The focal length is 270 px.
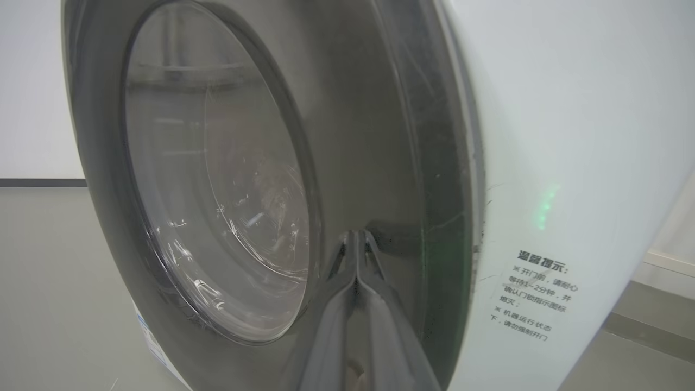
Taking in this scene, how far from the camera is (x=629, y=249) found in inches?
4.36
